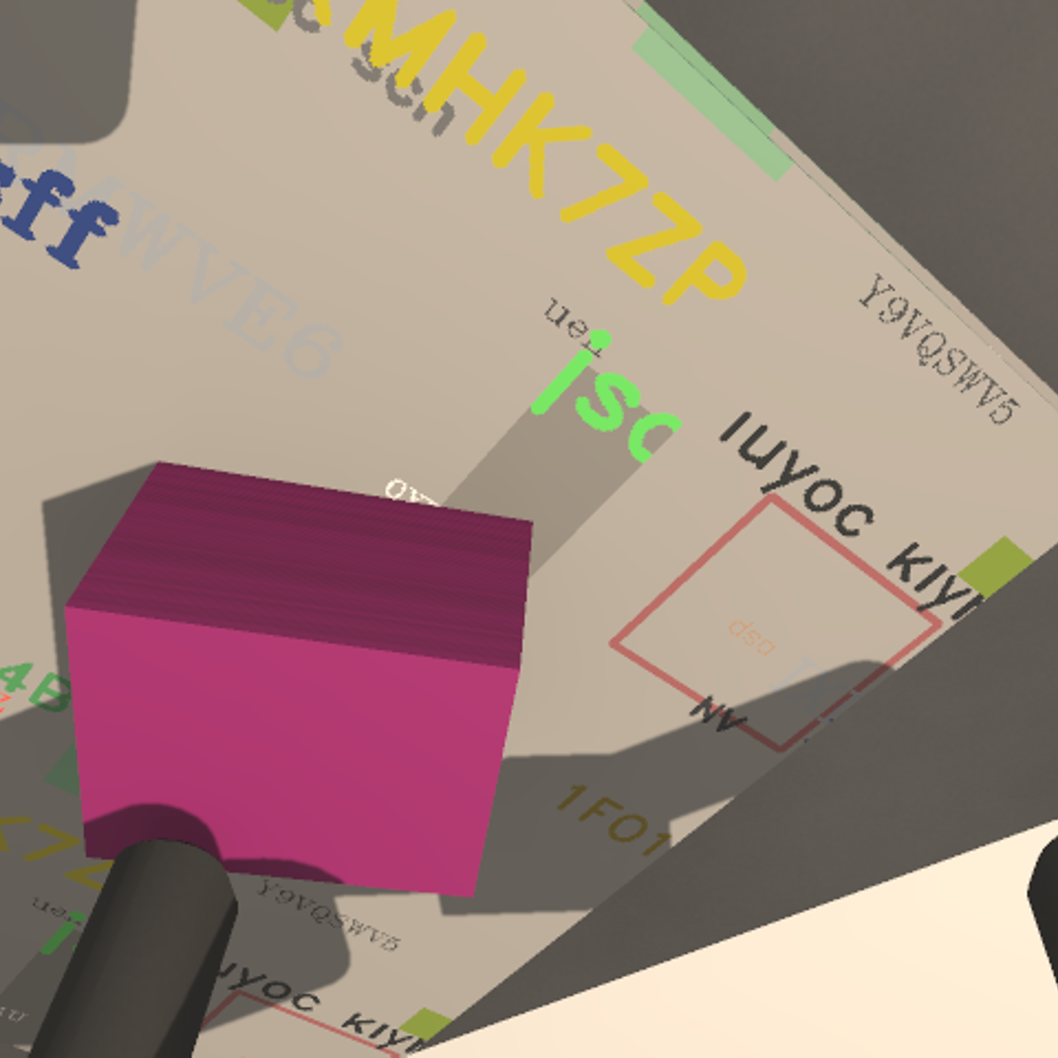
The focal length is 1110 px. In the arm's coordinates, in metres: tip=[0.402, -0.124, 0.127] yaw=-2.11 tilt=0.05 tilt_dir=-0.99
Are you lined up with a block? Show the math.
Block: pixel (298, 679)
Where the gripper would land: (628, 671)
Error right in the image ≈ -0.035 m
Error up in the image ≈ 0.025 m
Image right, in the arm's axes = (cos(yaw), sin(yaw)) = (cos(-2.11), sin(-2.11)) = (-0.513, -0.858)
Image up, in the arm's axes = (-sin(yaw), cos(yaw)) = (0.858, -0.513)
Move = error right × image right + error up × image up = -0.035 × (-0.513, -0.858) + 0.025 × (0.858, -0.513) = (0.039, 0.017) m
New position = tip + move = (0.402, -0.124) + (0.039, 0.017) = (0.441, -0.107) m
Length of the move = √(0.039² + 0.017²) = 0.043 m
Lined up (within 0.02 m)? 0.043 ≥ 0.02, so no
